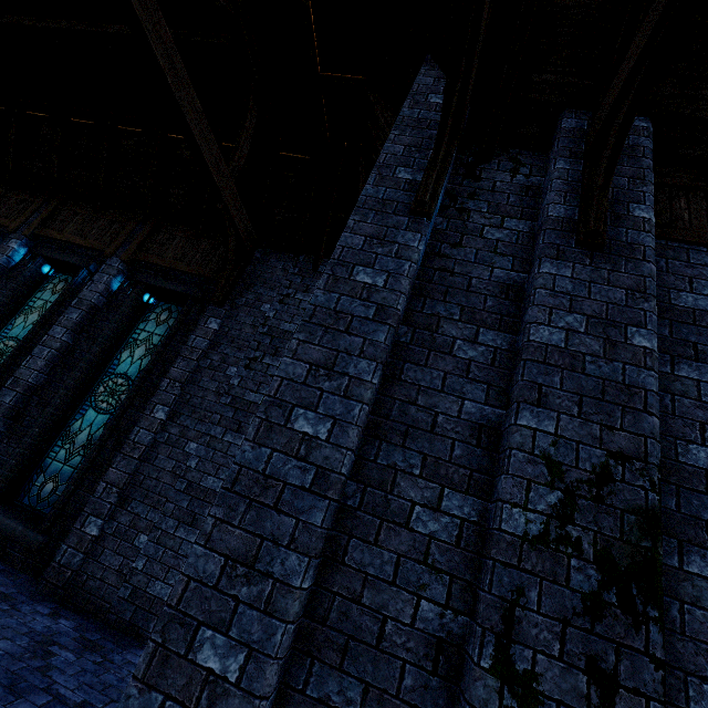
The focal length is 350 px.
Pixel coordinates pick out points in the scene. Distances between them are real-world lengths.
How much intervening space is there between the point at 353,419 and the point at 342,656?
1531mm

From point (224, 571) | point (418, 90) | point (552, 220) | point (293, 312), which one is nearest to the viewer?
point (224, 571)

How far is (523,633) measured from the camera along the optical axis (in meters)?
2.08

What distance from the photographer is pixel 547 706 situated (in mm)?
1932

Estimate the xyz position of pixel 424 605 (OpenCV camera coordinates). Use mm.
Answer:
(478, 1712, 2408)

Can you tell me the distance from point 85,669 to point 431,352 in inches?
204

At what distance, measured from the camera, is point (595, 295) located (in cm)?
308

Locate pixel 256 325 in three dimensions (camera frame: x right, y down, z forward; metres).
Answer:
(-1.97, -0.57, 7.12)

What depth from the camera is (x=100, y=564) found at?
17.6 ft

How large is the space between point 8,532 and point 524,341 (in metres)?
8.08

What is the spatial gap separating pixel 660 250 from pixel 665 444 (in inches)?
81.1

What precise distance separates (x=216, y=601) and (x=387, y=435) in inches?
63.8

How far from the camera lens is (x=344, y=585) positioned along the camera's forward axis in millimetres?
2492

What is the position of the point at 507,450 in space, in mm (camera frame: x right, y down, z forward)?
(1121, 708, 2590)

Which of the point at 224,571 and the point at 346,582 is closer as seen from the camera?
the point at 224,571

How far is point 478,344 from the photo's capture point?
327cm

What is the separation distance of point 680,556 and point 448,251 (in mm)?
3090

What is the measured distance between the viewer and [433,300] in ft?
11.5

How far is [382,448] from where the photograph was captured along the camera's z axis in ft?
9.52

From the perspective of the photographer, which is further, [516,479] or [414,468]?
[414,468]

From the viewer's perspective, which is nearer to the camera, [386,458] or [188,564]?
[188,564]

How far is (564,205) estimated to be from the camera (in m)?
3.58

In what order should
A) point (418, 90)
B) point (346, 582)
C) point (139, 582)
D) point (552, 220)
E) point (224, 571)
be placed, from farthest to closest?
point (139, 582)
point (418, 90)
point (552, 220)
point (346, 582)
point (224, 571)
